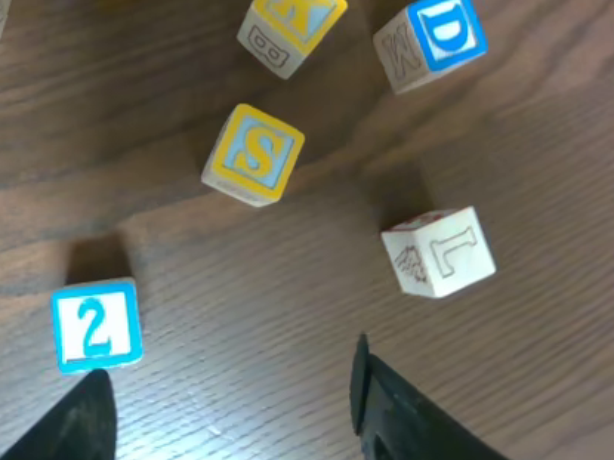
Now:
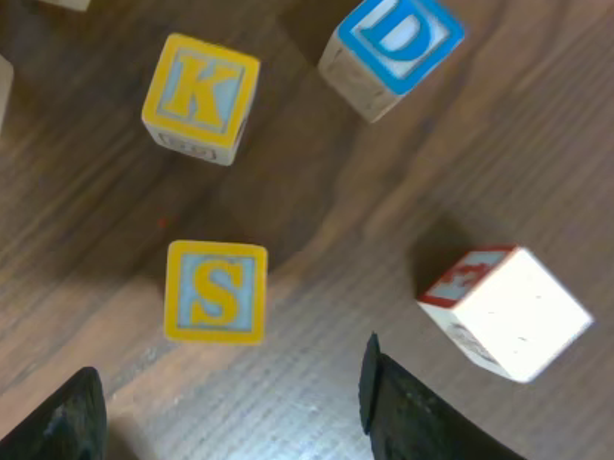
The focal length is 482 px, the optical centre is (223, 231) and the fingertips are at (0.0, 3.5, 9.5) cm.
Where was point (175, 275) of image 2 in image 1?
[234, 128]
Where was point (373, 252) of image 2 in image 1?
[361, 187]
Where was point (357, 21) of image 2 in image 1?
[423, 7]
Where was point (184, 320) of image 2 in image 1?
[228, 162]
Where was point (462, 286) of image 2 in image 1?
[422, 222]
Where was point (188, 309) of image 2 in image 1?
[234, 156]
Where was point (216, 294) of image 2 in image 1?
[258, 154]
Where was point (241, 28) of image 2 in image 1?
out of view
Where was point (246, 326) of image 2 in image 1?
[271, 184]
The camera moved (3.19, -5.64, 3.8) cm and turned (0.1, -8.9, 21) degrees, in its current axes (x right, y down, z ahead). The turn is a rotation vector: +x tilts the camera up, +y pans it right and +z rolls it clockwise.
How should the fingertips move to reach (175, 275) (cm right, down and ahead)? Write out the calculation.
Same point in image 1: (234, 128)
Lens distortion: small
Without the rotation = (234, 128) rotated by (-0.1, 8.9, -21) degrees = (270, 117)
Disparity in y = 117 - 275 = -158 px
Pixels from centre = 117 - 231 = -114 px
Depth = (focal length × move down - pixels from centre × move ahead) / disparity = (482 × (-5.64) - (-114) × 3.8) / (-158) = (-2718.48 - (-433.2)) / (-158) = -2285.28 / (-158) = 14.5 cm
Right of the camera = (x - centre x) × depth / focal length = (175 - 223) × 14.5 / 482 = -1.4 cm
Down from the camera = (y - centre y) × depth / focal length = (275 - 231) × 14.5 / 482 = 1.3 cm
From the fingertips = (right, down, depth) - fingertips = (-1.4, 1.3, 14.5) - (0.0, 3.5, 9.5) = (-1.4, -2.2, 5.0) cm
If I closed now, would that point be between the fingertips? no
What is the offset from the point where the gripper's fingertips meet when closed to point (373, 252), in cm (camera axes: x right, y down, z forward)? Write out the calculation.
Same point in image 1: (361, 187)
Lens distortion: small
Without the rotation = (361, 187) rotated by (-0.1, 8.9, -21) degrees = (418, 122)
Disparity in y = 122 - 252 = -130 px
Pixels from centre = 122 - 231 = -109 px
Depth = (focal length × move down - pixels from centre × move ahead) / disparity = (482 × (-5.64) - (-109) × 3.8) / (-130) = (-2718.48 - (-414.2)) / (-130) = -2304.28 / (-130) = 17.7 cm
Right of the camera = (x - centre x) × depth / focal length = (373 - 223) × 17.7 / 482 = 5.5 cm
Down from the camera = (y - centre y) × depth / focal length = (252 - 231) × 17.7 / 482 = 0.8 cm
From the fingertips = (right, down, depth) - fingertips = (5.5, 0.8, 17.7) - (0.0, 3.5, 9.5) = (5.5, -2.7, 8.2) cm
If I closed now, would that point be between the fingertips? no
